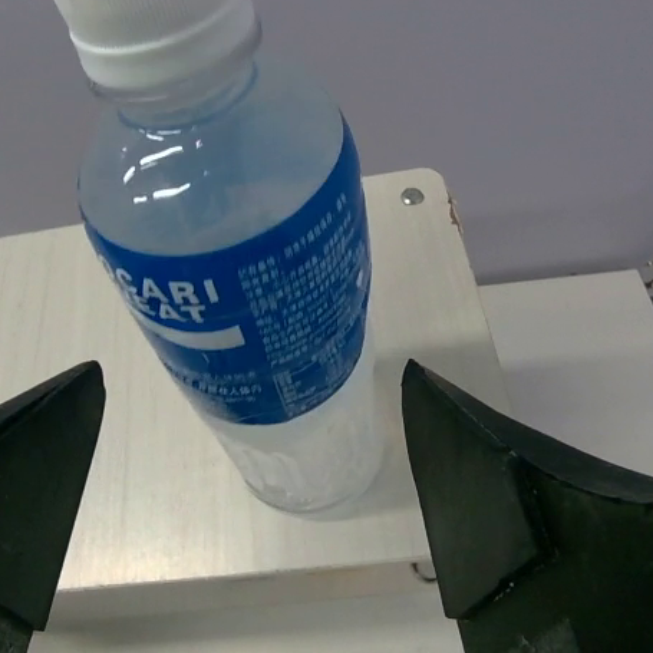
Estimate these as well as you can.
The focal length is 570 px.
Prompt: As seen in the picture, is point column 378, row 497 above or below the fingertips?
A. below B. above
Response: A.

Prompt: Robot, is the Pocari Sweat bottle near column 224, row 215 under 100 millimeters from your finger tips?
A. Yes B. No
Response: A.

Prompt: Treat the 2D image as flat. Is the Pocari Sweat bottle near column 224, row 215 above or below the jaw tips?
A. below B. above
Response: B.

